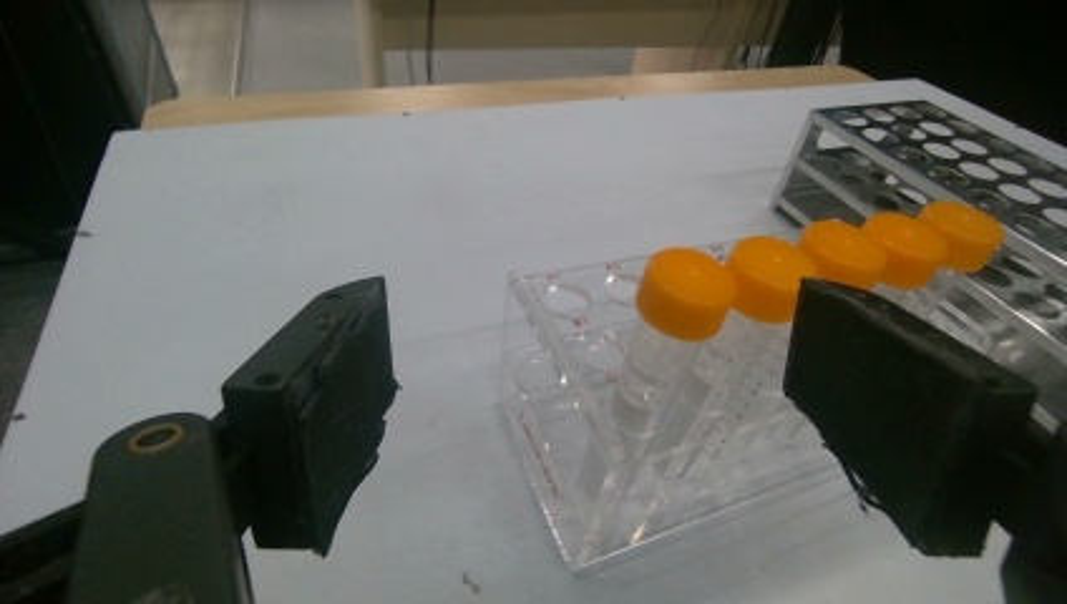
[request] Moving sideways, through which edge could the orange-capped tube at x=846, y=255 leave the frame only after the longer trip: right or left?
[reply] left
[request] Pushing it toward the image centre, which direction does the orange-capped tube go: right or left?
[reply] left
